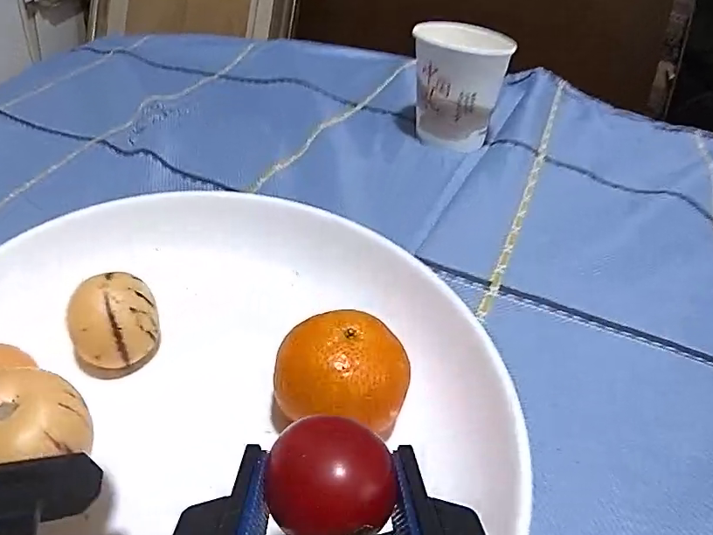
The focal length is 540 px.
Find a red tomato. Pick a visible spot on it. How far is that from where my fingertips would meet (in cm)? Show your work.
Where the fingertips would meet: pixel (335, 475), depth ~ 12.9 cm
Red tomato: pixel (330, 480), depth ~ 10.4 cm
Ahead = object depth - fingertip depth = 10.4 - 12.9 = -2.5 cm
Right of the fingertips ~ -0.1 cm
Down from the fingertips ~ -0.6 cm
Distance = sqrt(ahead**2 + right**2 + down**2) = sqrt((-2.5)**2 + (-0.1)**2 + (-0.6)**2) = 2.6 cm
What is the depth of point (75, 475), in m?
0.123
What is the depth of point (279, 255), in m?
0.245
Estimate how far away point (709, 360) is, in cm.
23.9
